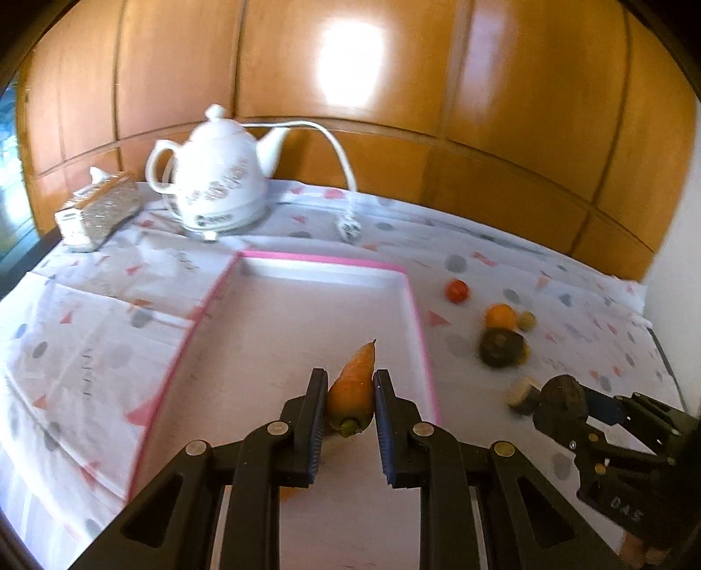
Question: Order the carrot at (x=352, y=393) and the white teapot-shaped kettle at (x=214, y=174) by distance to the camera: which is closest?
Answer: the carrot

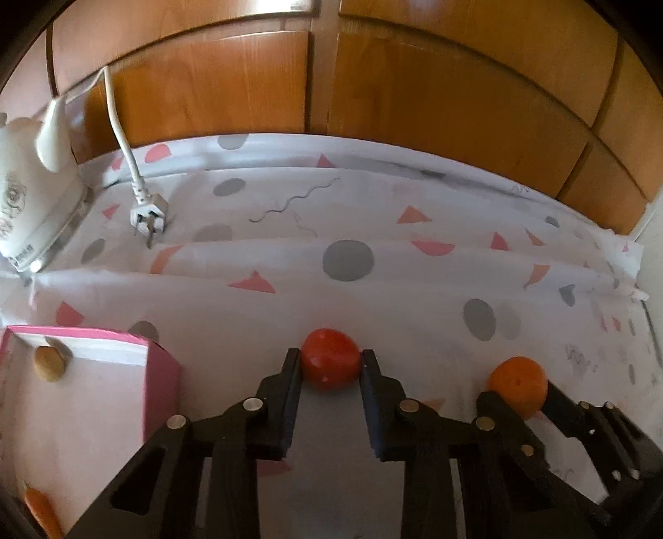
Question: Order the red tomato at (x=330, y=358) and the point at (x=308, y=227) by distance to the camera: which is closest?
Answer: the red tomato at (x=330, y=358)

